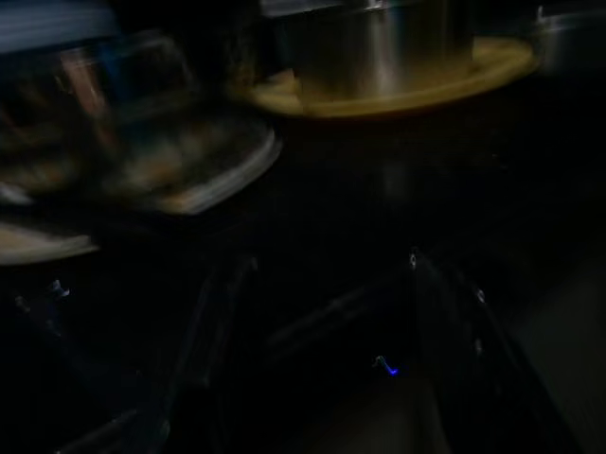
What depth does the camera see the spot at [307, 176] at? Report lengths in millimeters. 226mm
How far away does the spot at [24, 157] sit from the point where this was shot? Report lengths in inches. 7.0in
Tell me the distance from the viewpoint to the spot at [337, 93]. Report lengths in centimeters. 28.0cm
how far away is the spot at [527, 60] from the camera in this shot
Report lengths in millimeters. 266mm
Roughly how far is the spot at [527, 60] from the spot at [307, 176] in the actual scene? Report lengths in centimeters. 18.1cm
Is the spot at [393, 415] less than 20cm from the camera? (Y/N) Y
